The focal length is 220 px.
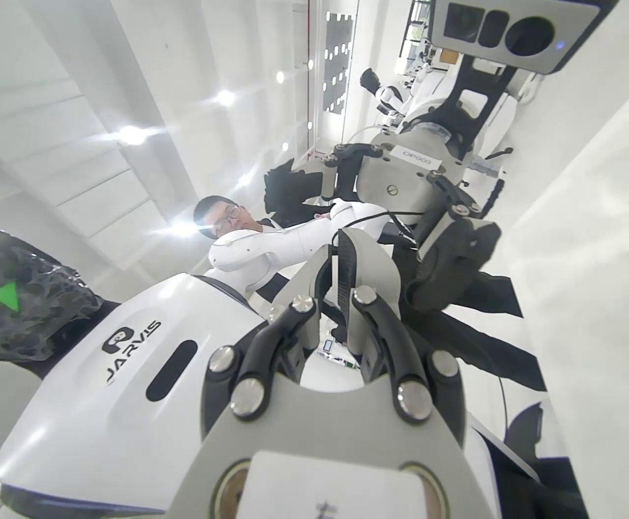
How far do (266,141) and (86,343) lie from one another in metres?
6.81

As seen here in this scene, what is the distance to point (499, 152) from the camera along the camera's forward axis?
2107 mm

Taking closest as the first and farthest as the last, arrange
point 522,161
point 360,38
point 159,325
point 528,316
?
point 159,325 → point 528,316 → point 522,161 → point 360,38

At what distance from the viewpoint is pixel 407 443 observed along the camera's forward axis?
2.07 inches

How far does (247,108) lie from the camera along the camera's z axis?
5.49 m

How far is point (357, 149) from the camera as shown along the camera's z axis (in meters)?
0.15

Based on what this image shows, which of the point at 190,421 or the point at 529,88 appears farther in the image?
the point at 529,88

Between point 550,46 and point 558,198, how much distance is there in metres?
0.40

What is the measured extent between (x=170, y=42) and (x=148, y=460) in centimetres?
666.2

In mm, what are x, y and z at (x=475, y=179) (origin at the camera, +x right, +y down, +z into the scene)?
(1614, -726, 2478)

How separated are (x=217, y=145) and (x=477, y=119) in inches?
253.64

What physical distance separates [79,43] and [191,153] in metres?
2.25

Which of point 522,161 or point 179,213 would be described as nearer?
point 522,161

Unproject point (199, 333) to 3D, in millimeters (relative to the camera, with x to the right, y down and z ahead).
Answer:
(-192, 129, 312)

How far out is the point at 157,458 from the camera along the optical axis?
0.765 ft

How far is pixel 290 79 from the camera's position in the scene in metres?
6.12

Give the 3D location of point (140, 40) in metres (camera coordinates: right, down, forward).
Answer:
(-3.576, -3.749, 4.031)

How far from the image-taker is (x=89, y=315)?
380mm

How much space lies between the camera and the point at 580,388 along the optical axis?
0.821ft

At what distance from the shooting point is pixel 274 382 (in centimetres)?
6.2

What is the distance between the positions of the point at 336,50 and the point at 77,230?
23.964ft

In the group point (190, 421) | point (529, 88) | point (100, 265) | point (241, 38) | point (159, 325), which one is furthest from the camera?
point (241, 38)

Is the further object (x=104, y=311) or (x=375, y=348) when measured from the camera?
(x=104, y=311)
